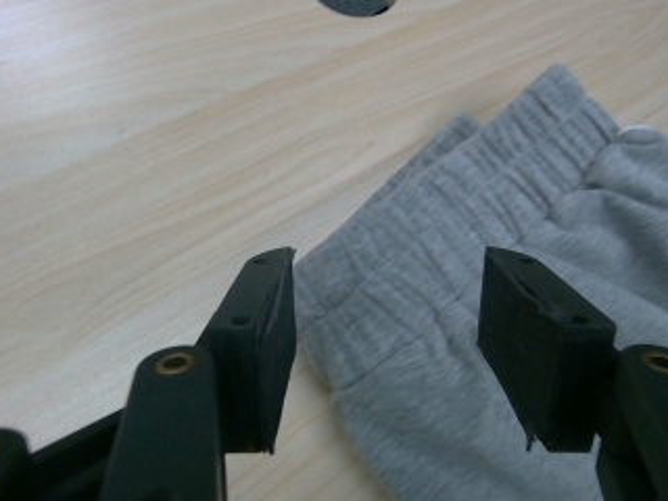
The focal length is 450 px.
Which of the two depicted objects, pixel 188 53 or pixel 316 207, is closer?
pixel 316 207

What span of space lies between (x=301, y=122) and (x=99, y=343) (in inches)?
4.90

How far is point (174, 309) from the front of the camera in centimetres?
17.4

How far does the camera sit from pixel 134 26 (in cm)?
21.8

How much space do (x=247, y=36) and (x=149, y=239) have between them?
11.4 cm

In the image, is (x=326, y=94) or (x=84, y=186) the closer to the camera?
(x=84, y=186)

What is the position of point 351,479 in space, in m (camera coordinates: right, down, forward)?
(0.006, 0.082, 0.161)

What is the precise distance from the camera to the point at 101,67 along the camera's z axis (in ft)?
0.681

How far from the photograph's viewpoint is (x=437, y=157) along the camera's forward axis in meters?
0.208

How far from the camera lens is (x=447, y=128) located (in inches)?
8.56

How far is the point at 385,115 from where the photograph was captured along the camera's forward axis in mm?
218

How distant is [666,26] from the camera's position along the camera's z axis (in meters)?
0.271

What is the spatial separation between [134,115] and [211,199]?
5.3cm

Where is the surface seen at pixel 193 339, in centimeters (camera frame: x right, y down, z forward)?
(-5.2, 3.3, 17.1)

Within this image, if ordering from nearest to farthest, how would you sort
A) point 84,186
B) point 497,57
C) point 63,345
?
point 63,345 < point 84,186 < point 497,57

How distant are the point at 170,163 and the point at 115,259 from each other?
0.046 meters

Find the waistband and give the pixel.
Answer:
(454,220)

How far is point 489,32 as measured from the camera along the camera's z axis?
0.248 meters
